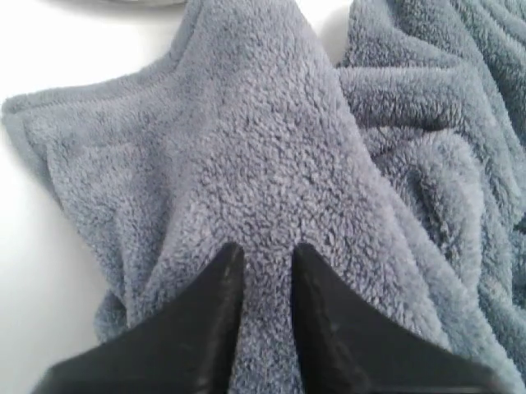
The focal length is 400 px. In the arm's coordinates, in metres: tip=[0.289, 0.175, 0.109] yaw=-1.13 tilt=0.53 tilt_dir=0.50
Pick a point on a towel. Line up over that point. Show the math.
Towel: at (382, 159)
Where the gripper would land: (266, 273)
Gap right in the image: about 0.050 m
Gap up in the image: about 0.055 m
Image right, in the arm's axes = (cos(yaw), sin(yaw)) = (cos(-1.13), sin(-1.13)) = (0.427, -0.904)
Image up, in the arm's axes = (-sin(yaw), cos(yaw)) = (0.904, 0.427)
Move = gap right * image right + gap up * image up = 0.050 * (0.427, -0.904) + 0.055 * (0.904, 0.427) = (0.071, -0.022) m
New position = tip + move = (0.289, 0.175) + (0.071, -0.022) = (0.360, 0.153) m
Distance to move = sqrt(0.071^2 + (-0.022)^2) = 0.074 m
Already lined up (within 0.02 m)? 0.074 >= 0.02, so no
